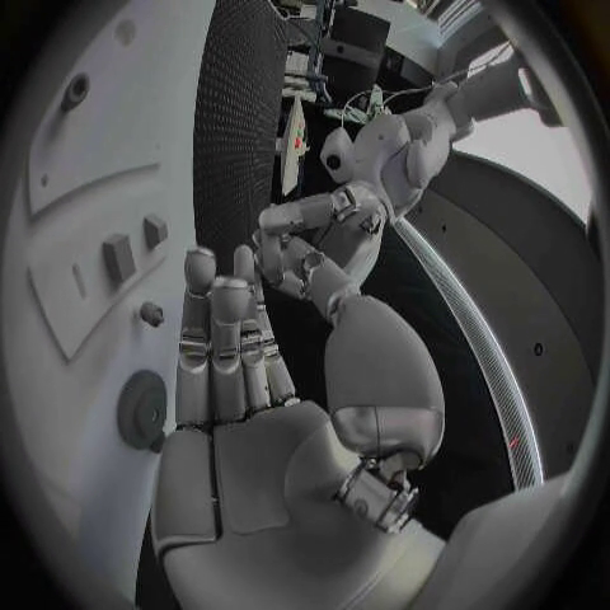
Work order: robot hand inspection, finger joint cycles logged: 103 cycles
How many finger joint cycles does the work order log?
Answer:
103 cycles
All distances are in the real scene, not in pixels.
How far do you reckon point column 216, row 179 is from point column 148, row 287?
Answer:
Approximately 6 inches
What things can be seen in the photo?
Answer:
robot hands, white board with pegs and blocks, round grey disc, black dotted surface, cables
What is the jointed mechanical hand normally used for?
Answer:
gripping and handling objects
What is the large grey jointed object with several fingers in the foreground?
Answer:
a robot hand
what is distance between point column 197, row 225 and the small peg @ column 153, row 311
Answer:
Approximately 4 inches
